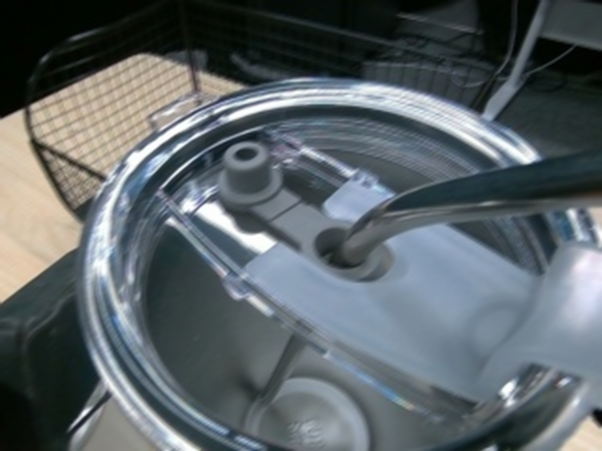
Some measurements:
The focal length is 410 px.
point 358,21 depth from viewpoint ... 1.7 meters
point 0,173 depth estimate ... 0.5 meters
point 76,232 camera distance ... 0.4 meters
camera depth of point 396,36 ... 2.2 meters
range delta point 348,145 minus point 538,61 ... -1.7 meters
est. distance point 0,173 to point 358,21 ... 1.6 meters
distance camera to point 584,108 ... 1.8 meters
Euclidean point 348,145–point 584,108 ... 2.1 meters
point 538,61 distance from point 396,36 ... 0.7 meters
